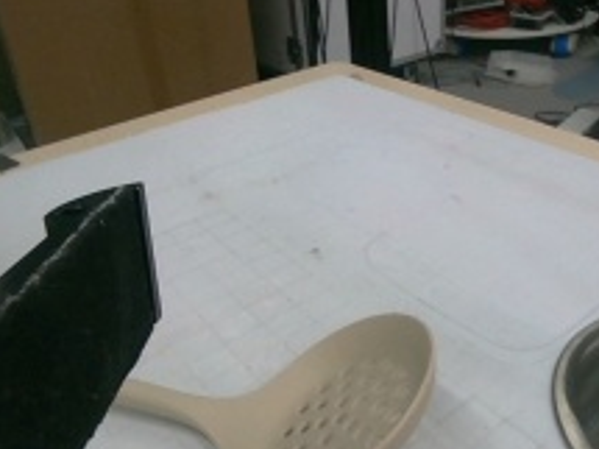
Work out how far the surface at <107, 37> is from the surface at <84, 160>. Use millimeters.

1519 millimeters

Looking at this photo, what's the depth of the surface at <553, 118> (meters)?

2.176 meters

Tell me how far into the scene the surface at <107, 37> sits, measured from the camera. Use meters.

1.960 meters

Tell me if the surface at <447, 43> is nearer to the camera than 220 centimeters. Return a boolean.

false

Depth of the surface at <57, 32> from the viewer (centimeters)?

191.2 centimeters

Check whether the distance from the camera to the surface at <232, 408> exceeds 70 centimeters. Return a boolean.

false

